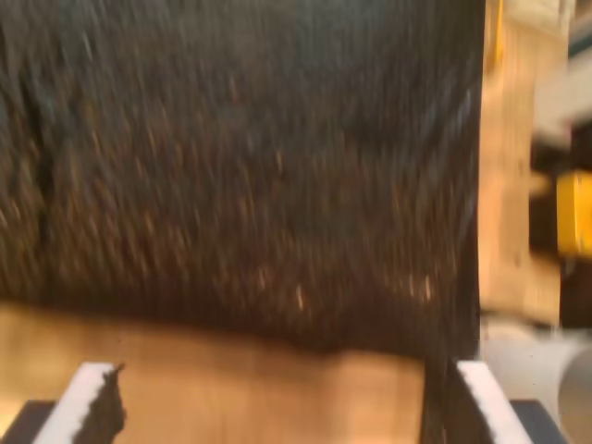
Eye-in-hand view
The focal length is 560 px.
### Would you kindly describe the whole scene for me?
A dark, textured sheet-like item fills much of the blurry view, with a light wood-coloured surface showing below it and to its right. Along the right edge there are a yellow object and a pale rounded one. Parts of the gripper appear in the two bottom corners.

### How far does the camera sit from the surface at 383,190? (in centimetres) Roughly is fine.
40 cm.

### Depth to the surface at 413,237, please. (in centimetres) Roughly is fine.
40 cm.

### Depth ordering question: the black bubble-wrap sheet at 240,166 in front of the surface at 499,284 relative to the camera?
Yep.

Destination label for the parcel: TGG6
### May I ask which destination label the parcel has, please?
It's TGG6.

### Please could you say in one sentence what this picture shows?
It is a blurry close view of a dark, textured sheet-like item on a light wood-coloured surface, with a few other things along the right side.

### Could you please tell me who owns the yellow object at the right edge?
Sorry, I can't tell from a photo.

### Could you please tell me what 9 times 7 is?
Nine times seven is 63.

